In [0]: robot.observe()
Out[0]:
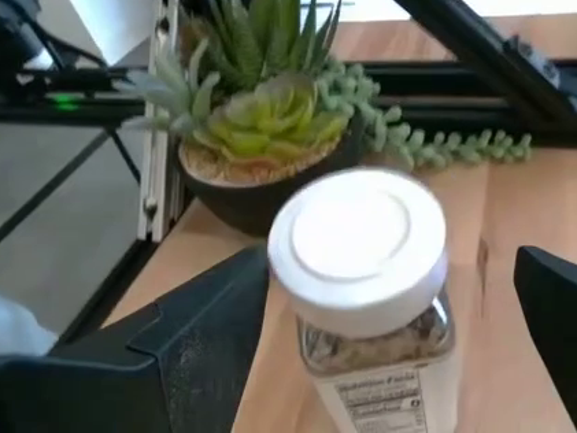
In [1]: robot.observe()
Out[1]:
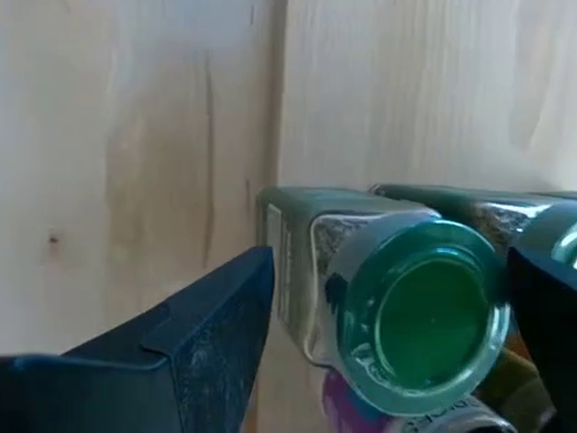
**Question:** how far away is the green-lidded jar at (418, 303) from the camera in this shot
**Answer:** 95 mm

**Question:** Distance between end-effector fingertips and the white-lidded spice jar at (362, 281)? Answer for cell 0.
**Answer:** 12 mm

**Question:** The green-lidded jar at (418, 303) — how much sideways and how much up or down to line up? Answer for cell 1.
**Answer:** 4 mm right / 1 mm down

